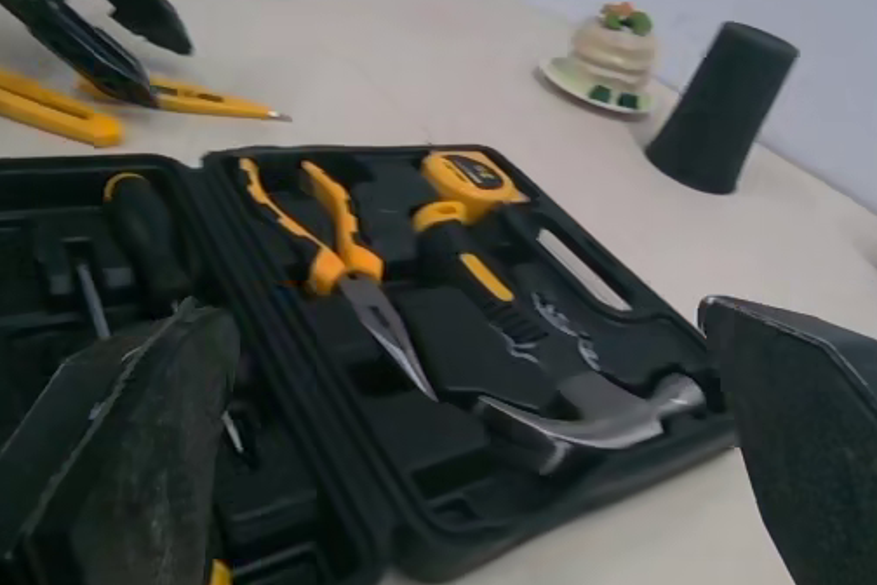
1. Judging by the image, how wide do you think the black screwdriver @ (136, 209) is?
2.1 centimeters
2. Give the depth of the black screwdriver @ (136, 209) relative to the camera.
28.9 centimeters
